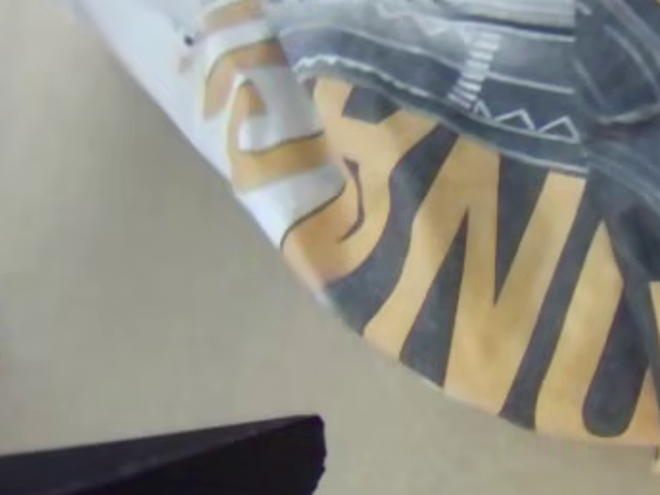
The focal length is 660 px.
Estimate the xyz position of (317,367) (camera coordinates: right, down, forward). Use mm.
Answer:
(-7, 57, 315)

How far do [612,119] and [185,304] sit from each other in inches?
9.77

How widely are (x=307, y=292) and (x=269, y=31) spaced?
0.412 feet

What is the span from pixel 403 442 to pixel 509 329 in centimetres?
10.1

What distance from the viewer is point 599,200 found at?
0.723ft

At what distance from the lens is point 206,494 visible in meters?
0.08

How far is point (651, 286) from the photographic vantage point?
19.5 cm

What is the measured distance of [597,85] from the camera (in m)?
0.22

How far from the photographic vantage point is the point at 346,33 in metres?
0.27

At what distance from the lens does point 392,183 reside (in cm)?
22.9

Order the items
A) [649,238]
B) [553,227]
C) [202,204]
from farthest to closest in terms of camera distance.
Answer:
1. [202,204]
2. [553,227]
3. [649,238]

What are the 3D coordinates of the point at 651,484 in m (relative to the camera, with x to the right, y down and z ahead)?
(0.123, 0.096, 0.227)

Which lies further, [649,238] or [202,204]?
[202,204]

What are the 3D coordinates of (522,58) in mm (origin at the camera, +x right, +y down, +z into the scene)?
(77, -79, 257)

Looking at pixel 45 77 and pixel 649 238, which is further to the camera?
pixel 45 77

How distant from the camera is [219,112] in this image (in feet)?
0.97

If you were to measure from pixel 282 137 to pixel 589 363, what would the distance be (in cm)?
15.3

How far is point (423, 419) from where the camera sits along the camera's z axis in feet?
0.93

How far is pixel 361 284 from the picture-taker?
22.8 cm

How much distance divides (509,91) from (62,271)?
12.89 inches

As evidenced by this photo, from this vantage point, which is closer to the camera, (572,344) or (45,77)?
(572,344)

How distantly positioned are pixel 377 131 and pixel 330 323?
0.11m

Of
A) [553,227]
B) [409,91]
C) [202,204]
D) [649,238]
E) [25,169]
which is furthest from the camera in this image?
[25,169]
